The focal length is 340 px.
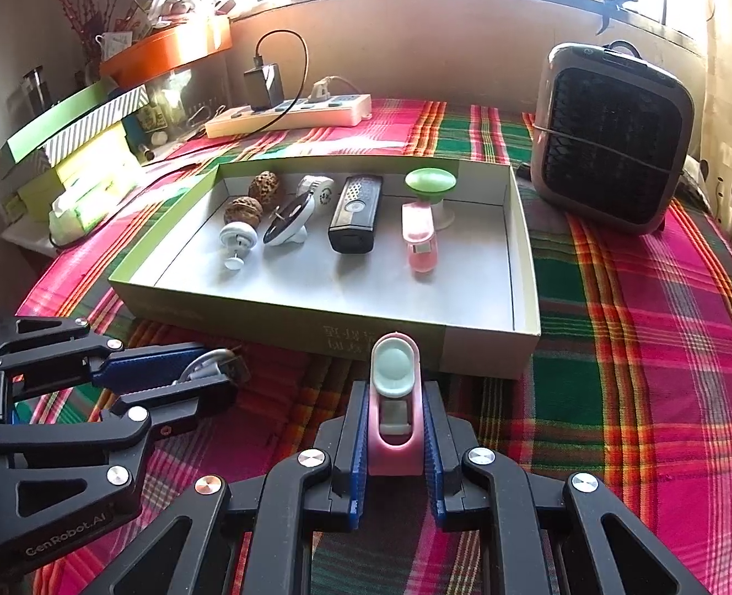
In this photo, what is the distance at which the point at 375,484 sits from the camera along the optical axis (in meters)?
0.118

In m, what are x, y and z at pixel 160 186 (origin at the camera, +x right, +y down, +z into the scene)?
(-0.251, -0.135, 0.342)

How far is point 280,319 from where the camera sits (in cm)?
14.4

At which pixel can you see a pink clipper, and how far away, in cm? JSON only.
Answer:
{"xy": [395, 406], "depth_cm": 10.5}

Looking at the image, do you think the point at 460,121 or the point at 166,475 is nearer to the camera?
the point at 166,475

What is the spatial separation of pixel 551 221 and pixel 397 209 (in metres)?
0.114

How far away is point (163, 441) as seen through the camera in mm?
136

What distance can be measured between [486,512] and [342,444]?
4.1 centimetres

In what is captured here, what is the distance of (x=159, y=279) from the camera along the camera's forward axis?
0.214m

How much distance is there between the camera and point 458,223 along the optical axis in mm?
219

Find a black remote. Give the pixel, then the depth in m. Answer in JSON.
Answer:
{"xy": [356, 213], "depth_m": 0.199}

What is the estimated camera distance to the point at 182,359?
13.6 cm

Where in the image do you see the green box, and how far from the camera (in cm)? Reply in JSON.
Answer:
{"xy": [482, 342], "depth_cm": 12.4}

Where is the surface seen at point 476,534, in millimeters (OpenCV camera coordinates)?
(39, 88, 99)

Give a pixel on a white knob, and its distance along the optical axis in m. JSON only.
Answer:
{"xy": [238, 240], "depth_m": 0.205}

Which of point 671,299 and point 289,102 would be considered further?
point 289,102

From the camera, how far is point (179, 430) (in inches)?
4.15

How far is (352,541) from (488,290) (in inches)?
5.53

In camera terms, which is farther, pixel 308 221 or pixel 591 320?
pixel 308 221

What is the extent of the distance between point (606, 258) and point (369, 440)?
19.6cm

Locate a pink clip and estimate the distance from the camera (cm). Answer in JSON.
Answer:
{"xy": [421, 240], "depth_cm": 17.5}

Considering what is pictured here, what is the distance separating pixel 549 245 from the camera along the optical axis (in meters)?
0.200
